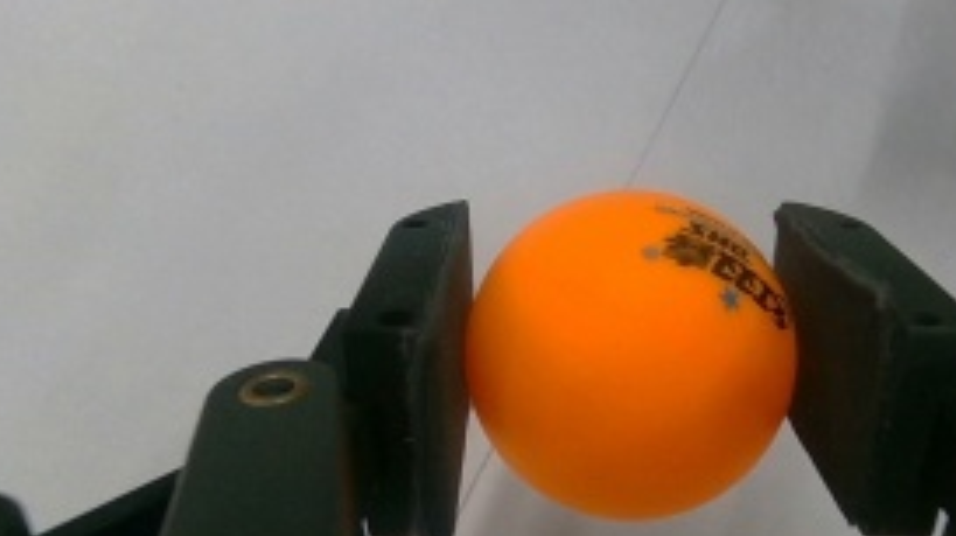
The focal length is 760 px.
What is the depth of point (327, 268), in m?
0.162
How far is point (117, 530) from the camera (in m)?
0.073
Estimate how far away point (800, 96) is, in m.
0.205
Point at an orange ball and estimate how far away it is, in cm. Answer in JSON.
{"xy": [632, 331], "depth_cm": 8.1}
